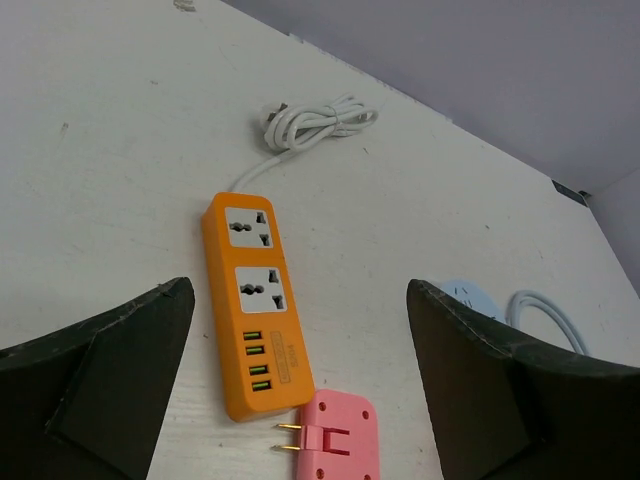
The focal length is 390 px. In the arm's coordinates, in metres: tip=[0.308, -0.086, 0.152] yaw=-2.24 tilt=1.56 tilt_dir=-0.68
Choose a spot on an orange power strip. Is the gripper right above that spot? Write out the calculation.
Orange power strip: at (267, 379)
Where the gripper would land: (190, 389)
Offset right in the picture ~ 0.037 m
Offset up in the picture ~ 0.004 m
Picture right, in the arm's axes = (cos(yaw), sin(yaw)) = (cos(-2.24), sin(-2.24)) = (-0.620, -0.784)
Picture up, in the arm's axes = (-sin(yaw), cos(yaw)) = (0.784, -0.620)
Move = offset right * picture right + offset up * picture up = 0.037 * (-0.620, -0.784) + 0.004 * (0.784, -0.620) = (-0.020, -0.031) m
New position = tip + move = (0.308, -0.086) + (-0.020, -0.031) = (0.288, -0.117) m
Length of the move = sqrt((-0.020)**2 + (-0.031)**2) = 0.037 m
Lined up (within 0.02 m)? 0.037 >= 0.02, so no
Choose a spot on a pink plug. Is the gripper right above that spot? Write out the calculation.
Pink plug: at (338, 422)
Where the gripper would land: (190, 389)
Offset right in the picture ~ 0.097 m
Offset up in the picture ~ -0.010 m
Picture right, in the arm's axes = (cos(yaw), sin(yaw)) = (cos(-2.24), sin(-2.24)) = (-0.620, -0.784)
Picture up, in the arm's axes = (-sin(yaw), cos(yaw)) = (0.784, -0.620)
Move = offset right * picture right + offset up * picture up = 0.097 * (-0.620, -0.784) + (-0.010) * (0.784, -0.620) = (-0.068, -0.070) m
New position = tip + move = (0.308, -0.086) + (-0.068, -0.070) = (0.240, -0.156) m
Length of the move = sqrt((-0.068)**2 + (-0.070)**2) = 0.098 m
Lined up (within 0.02 m)? 0.098 >= 0.02, so no
